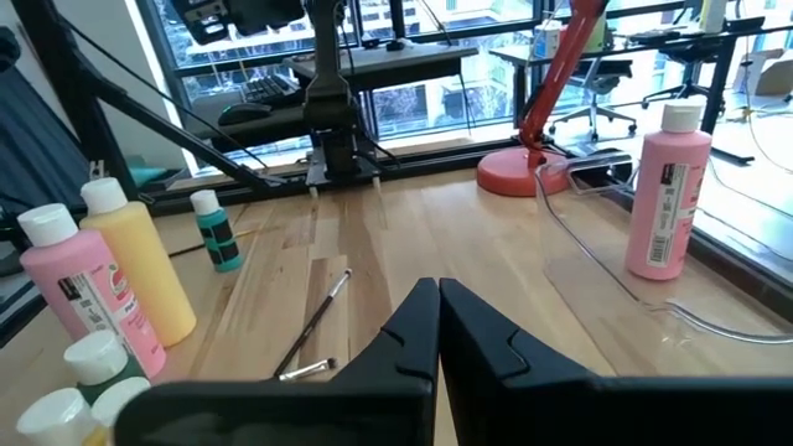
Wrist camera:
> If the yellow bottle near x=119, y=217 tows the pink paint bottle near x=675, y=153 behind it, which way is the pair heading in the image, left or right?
left
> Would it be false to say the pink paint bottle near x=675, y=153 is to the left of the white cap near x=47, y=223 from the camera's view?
yes
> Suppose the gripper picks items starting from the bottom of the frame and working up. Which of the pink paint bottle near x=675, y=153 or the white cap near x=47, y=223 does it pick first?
the white cap
